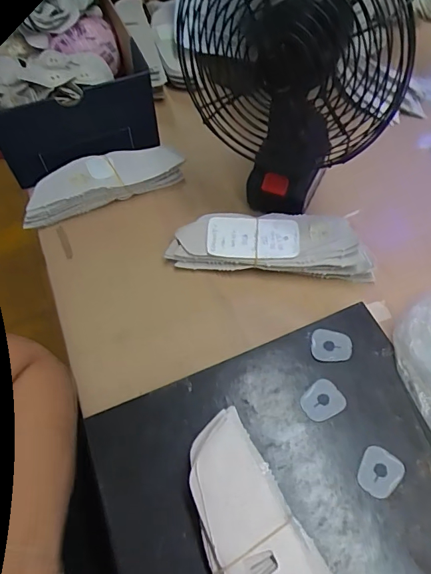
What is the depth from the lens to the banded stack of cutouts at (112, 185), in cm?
57.9
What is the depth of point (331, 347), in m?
0.443
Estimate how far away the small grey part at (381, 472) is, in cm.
38.0
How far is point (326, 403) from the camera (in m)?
0.415
